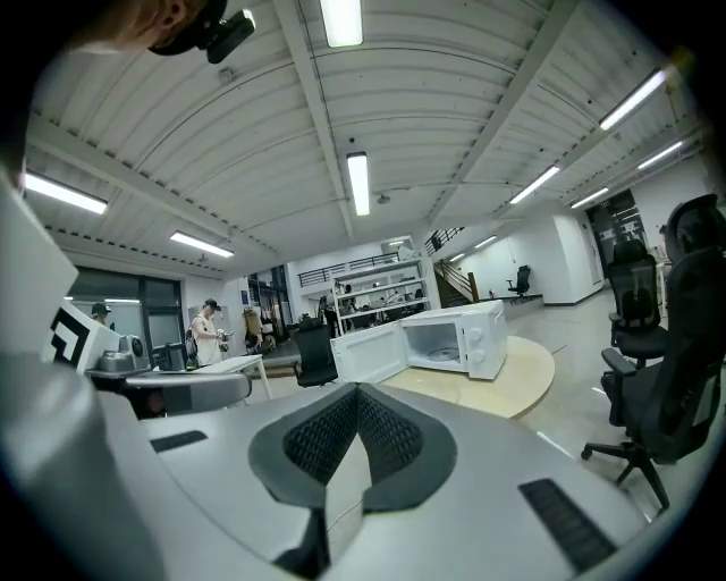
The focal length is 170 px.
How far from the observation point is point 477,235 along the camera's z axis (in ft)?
13.97

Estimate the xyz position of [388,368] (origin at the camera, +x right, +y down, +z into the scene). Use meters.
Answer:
(0.135, 0.336, 0.770)

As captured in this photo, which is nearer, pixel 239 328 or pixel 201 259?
pixel 201 259

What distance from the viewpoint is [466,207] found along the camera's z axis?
10.720 feet

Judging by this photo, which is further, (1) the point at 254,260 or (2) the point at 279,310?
(2) the point at 279,310

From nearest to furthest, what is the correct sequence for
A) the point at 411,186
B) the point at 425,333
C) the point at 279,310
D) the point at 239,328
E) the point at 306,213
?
1. the point at 425,333
2. the point at 411,186
3. the point at 306,213
4. the point at 239,328
5. the point at 279,310

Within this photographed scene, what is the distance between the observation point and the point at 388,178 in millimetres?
2245

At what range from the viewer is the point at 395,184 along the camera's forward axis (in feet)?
7.89

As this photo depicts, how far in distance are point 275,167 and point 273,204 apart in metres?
0.74

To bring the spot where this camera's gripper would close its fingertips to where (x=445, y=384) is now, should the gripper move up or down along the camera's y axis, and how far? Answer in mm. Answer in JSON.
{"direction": "down", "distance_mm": 284}

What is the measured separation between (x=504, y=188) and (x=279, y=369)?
20.423 feet

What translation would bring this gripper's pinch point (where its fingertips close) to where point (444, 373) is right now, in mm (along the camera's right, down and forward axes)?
(372, 280, 558)

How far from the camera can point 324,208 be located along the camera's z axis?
2682 mm

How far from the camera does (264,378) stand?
2.06m

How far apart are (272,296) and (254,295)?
1.854ft

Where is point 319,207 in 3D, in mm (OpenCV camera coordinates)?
(-671, -1489, 2604)

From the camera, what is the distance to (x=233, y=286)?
4414 mm

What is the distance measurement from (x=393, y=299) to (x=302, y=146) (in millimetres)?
2862

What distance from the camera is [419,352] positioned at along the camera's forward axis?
0.88 m

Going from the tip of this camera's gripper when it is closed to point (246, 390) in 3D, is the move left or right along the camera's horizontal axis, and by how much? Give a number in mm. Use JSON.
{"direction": "left", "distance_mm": 106}

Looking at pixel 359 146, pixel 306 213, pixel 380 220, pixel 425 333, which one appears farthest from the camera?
pixel 380 220

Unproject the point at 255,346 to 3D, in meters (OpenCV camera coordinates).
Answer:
(-3.005, 1.431, 4.416)

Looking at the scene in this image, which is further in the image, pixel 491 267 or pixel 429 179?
pixel 491 267

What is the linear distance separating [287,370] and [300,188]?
11.442ft

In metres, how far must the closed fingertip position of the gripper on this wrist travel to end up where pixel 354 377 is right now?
0.64

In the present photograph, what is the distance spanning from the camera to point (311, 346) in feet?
7.16

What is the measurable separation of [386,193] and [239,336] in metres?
5.08
